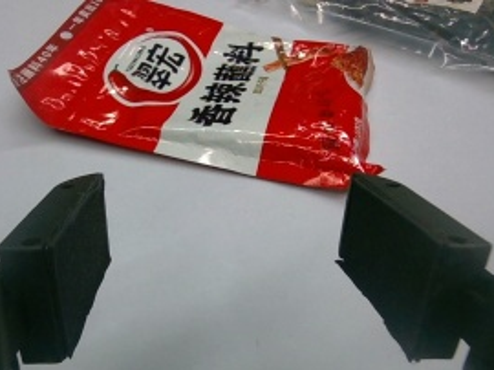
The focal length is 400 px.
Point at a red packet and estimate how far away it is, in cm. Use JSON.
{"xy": [196, 88], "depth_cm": 26.0}
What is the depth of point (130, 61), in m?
0.275
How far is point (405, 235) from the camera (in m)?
0.085
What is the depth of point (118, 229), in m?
0.194
